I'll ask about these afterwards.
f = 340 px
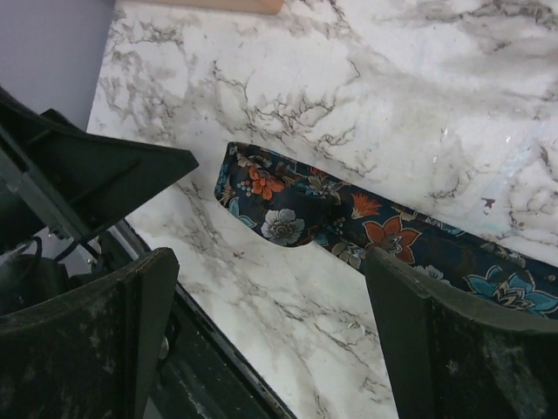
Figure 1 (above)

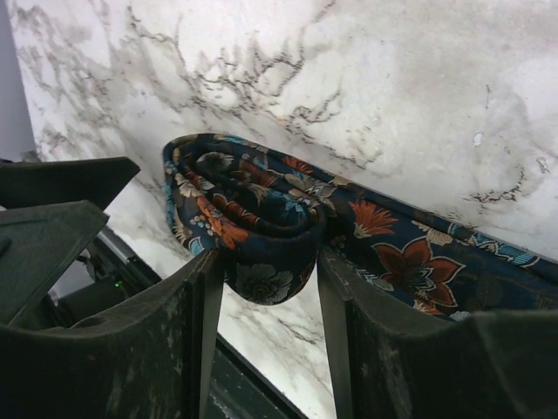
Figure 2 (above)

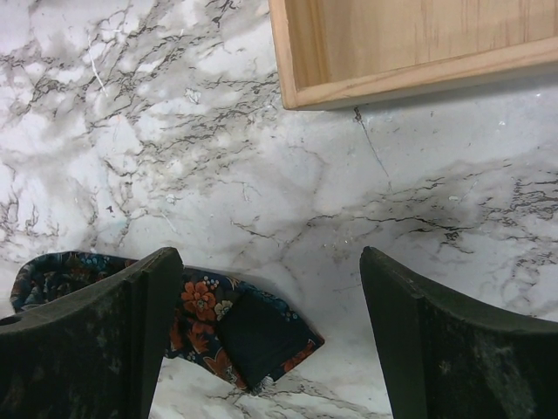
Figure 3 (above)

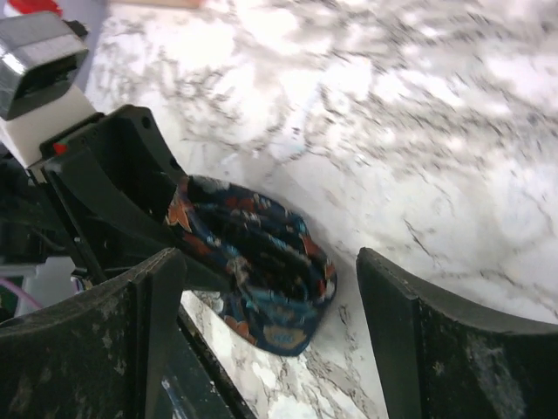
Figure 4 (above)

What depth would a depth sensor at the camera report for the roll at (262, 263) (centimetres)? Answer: 22.0 centimeters.
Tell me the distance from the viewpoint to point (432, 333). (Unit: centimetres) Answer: 7.3 centimeters.
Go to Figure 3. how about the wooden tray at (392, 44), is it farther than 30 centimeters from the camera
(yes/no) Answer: No.
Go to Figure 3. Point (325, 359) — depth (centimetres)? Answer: 20.6 centimeters.
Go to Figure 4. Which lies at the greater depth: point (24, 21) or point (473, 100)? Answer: Point (473, 100).
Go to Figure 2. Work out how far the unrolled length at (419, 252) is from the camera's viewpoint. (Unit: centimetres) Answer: 13.5 centimeters.
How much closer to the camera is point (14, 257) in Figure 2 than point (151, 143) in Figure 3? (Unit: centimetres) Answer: 8.9 centimeters.
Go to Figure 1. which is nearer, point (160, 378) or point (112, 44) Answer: Point (160, 378).
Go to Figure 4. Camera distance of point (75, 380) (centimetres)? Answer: 7.2 centimeters.
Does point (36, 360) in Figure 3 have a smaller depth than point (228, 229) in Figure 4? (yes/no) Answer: Yes.
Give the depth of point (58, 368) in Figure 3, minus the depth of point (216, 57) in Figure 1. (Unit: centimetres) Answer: -25.8 centimeters.
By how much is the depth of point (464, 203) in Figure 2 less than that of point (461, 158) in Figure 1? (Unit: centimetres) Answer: 6.4 centimeters.
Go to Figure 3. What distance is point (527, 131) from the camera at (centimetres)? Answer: 13.8 centimeters.
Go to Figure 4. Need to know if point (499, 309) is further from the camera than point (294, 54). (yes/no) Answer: No.
